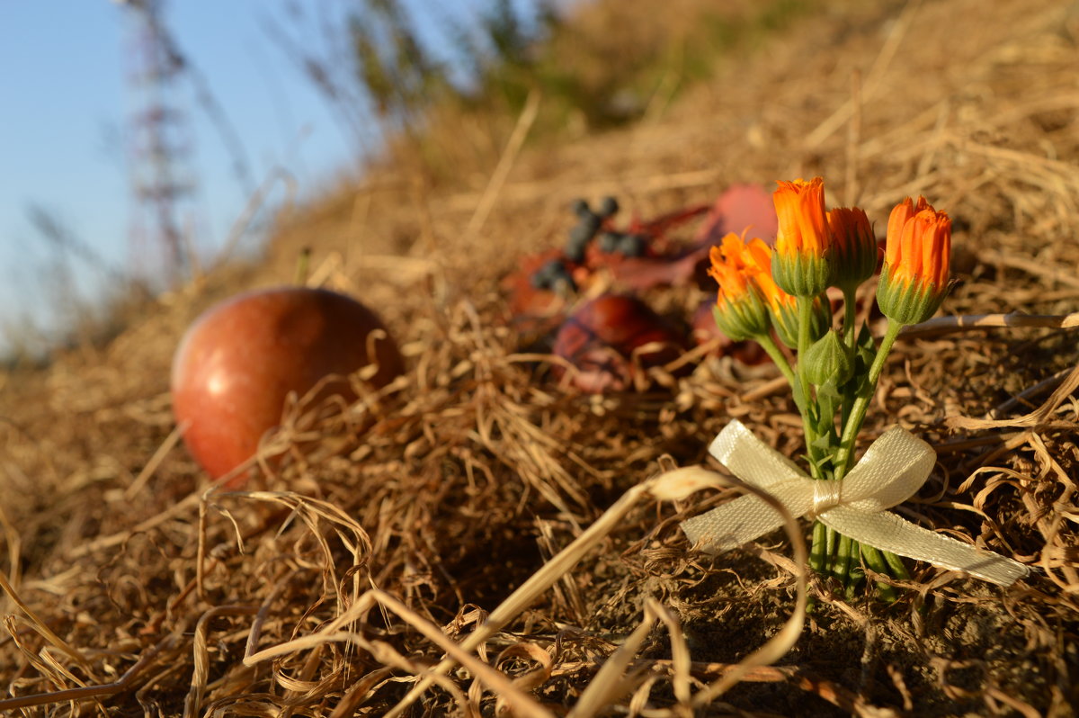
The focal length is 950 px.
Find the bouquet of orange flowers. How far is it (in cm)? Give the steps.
Location: (830, 349)
Endpoints: (816, 177), (849, 588)
Size in pixels = √((849 - 816)² + (588 - 177)²) = 412 px
Actual size ≈ 8.8 cm
Distance from the camera = focal length × actual size / size in pixels = 950 × 8.8 / 412 = 20.3 cm
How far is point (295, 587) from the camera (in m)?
0.291
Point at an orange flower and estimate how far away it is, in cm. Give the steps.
Location: (915, 263)
Endpoints: (906, 323), (923, 198)
Size in pixels = √((923 - 906)² + (323 - 198)²) = 126 px
Actual size ≈ 2.6 cm
Distance from the camera = focal length × actual size / size in pixels = 950 × 2.6 / 126 = 19.6 cm
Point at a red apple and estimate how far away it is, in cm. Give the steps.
Location: (266, 365)
Endpoints: (176, 417), (368, 309)
Size in pixels = √((368 - 176)² + (417 - 309)²) = 220 px
Actual size ≈ 8.4 cm
Distance from the camera = focal length × actual size / size in pixels = 950 × 8.4 / 220 = 36.3 cm
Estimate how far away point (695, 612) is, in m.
0.239
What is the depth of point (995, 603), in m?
0.216
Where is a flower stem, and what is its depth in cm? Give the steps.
Location: (800, 374)
Endpoints: (800, 297), (814, 476)
Size in pixels = √((814 - 800)² + (476 - 297)²) = 180 px
Actual size ≈ 3.9 cm
Distance from the camera = focal length × actual size / size in pixels = 950 × 3.9 / 180 = 20.6 cm
